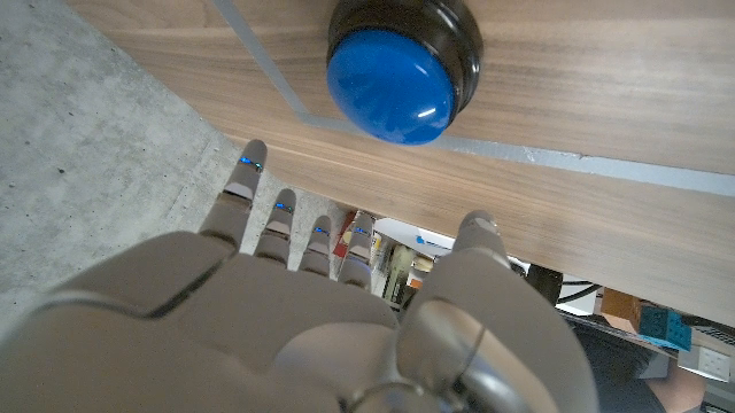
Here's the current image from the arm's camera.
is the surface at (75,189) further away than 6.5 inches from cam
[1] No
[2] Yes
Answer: [2] Yes
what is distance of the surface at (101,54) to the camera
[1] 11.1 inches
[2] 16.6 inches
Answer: [1] 11.1 inches
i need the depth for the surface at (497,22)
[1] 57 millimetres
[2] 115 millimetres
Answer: [2] 115 millimetres
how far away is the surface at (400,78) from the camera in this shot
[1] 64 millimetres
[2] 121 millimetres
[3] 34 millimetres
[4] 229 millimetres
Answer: [2] 121 millimetres
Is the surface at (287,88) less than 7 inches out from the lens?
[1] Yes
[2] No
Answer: [2] No
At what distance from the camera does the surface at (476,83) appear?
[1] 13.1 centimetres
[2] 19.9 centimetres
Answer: [1] 13.1 centimetres
